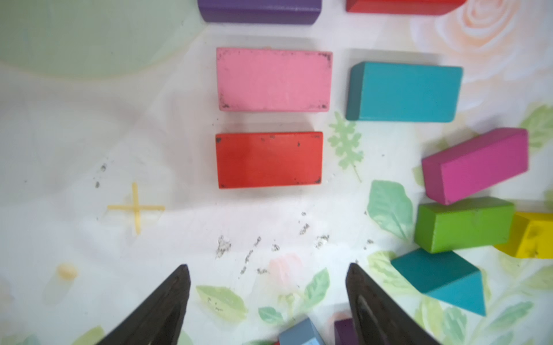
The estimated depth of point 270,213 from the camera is 0.13 meters.
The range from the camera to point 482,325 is 0.18 meters.
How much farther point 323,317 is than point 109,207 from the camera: 0.03 meters.
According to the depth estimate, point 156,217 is 0.13 meters from the camera.
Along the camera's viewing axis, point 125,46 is 0.10 meters out.
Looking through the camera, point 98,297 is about 0.13 meters away.
